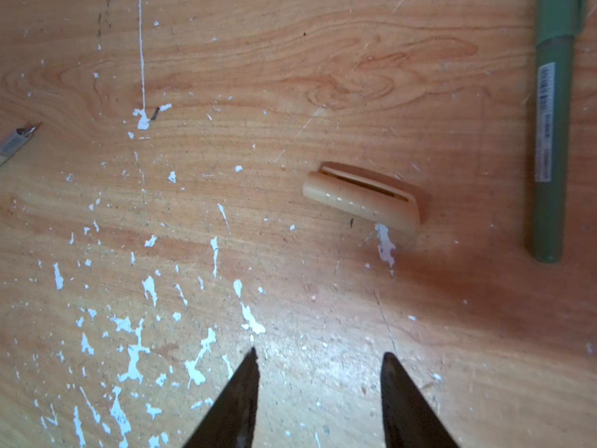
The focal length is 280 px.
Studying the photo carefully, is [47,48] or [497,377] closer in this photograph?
[497,377]

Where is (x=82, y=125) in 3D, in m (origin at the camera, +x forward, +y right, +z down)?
(0.220, -0.161, -0.070)

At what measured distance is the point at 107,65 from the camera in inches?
8.16

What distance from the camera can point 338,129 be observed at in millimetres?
143

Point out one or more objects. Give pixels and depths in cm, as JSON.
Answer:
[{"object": "tan cap", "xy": [362, 198], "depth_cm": 13.0}]

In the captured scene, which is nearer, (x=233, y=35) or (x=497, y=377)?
(x=497, y=377)

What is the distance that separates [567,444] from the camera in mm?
112

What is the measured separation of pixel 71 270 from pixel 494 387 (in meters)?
0.288

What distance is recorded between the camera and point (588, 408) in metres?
0.108

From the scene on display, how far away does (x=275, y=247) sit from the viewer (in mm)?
161

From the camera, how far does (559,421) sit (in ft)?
0.369

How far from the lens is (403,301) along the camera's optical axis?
0.135 meters

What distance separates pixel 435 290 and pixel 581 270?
0.057 meters

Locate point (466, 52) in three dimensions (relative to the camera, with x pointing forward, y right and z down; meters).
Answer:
(0.118, 0.077, -0.073)

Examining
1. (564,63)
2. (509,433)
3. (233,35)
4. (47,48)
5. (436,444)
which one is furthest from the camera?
(47,48)

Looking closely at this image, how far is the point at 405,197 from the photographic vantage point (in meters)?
0.127

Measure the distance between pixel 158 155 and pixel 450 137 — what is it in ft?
0.585

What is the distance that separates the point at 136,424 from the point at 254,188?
7.08 inches
